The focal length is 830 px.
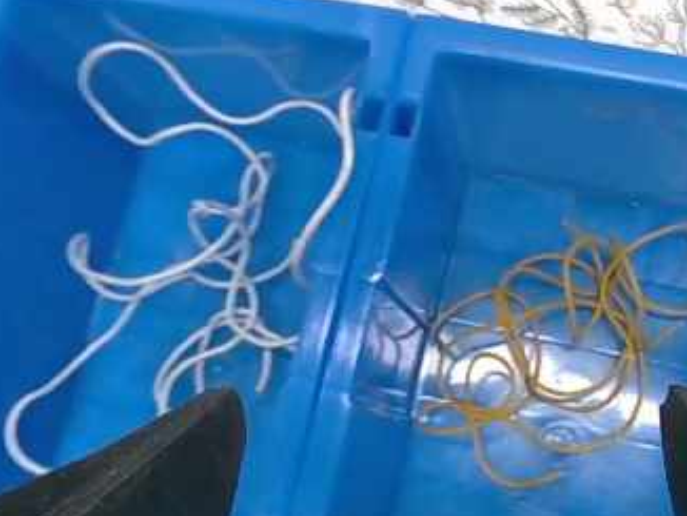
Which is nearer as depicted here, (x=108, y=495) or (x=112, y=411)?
(x=108, y=495)

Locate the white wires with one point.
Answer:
(216, 241)

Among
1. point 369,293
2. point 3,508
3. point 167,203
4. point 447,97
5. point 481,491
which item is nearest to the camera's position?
point 3,508

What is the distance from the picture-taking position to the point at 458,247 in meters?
0.36

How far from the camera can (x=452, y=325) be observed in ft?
1.16

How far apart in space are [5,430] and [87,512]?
0.28 meters

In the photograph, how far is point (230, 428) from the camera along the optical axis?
14.6cm

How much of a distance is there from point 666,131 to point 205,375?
8.63 inches

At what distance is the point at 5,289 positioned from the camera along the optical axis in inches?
13.03

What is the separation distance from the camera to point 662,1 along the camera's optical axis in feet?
1.21

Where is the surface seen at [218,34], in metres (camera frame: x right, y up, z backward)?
(-0.042, 0.077, -0.300)

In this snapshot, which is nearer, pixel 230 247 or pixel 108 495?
pixel 108 495

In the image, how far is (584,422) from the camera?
1.090 feet

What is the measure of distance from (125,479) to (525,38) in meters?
0.20

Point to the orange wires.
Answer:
[563,340]

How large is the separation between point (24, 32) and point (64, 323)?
121mm

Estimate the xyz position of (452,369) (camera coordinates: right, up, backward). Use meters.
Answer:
(0.047, -0.048, -0.350)

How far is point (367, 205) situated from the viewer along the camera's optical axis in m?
0.26

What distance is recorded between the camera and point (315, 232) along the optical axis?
0.856ft
